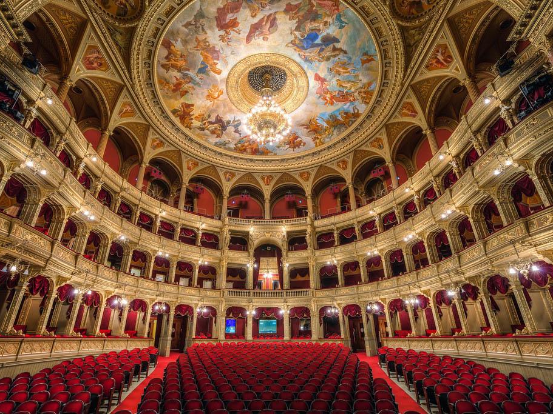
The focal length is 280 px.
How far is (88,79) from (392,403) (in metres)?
19.7

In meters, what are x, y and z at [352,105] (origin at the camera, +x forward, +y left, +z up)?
(20.81, -5.51, 7.40)

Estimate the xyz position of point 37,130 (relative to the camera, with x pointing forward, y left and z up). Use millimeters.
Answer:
(11826, 10260, 3310)

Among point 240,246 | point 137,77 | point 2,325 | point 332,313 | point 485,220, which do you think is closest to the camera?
point 2,325

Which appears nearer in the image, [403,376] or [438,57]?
[403,376]

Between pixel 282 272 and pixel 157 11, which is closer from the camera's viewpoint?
pixel 157 11

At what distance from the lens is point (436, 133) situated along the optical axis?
1901 centimetres

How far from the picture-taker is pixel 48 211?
1274cm

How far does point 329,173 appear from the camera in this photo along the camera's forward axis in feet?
86.2

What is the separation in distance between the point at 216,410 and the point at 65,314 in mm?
14507

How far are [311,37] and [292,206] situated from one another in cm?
1528

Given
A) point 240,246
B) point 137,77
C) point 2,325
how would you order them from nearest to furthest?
point 2,325
point 137,77
point 240,246

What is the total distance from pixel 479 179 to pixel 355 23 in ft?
35.2

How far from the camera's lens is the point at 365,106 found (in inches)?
816

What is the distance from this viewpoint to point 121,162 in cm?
2123

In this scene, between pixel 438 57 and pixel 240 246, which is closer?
pixel 438 57

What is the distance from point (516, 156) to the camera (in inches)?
415

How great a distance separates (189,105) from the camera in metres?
20.2

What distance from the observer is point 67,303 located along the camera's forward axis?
585 inches

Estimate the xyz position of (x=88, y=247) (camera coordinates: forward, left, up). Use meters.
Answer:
(17.50, 11.86, -2.53)

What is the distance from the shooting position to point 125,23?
47.4 ft

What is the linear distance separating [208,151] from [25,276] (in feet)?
53.1

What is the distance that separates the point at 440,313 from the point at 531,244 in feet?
31.3
